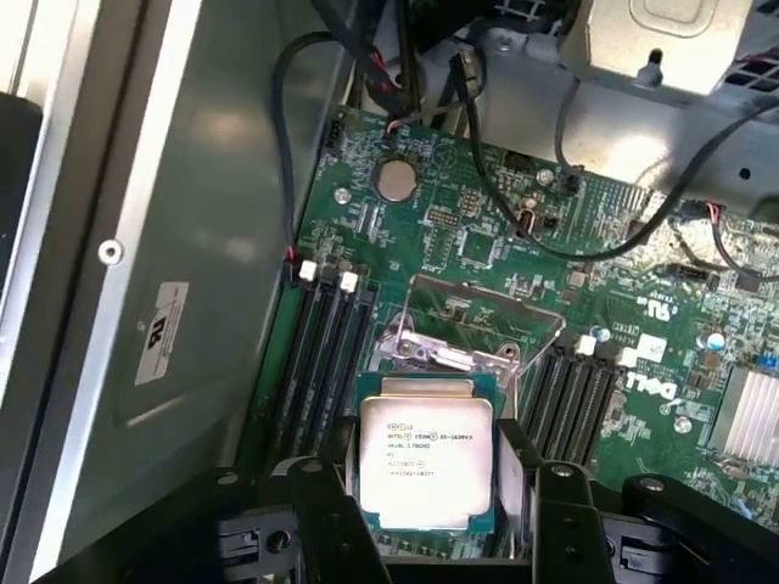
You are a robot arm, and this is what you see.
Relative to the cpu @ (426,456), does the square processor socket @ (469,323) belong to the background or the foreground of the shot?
the background
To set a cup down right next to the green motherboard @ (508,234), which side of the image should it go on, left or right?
right
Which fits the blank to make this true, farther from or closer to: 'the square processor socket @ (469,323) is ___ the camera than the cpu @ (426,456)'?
farther from
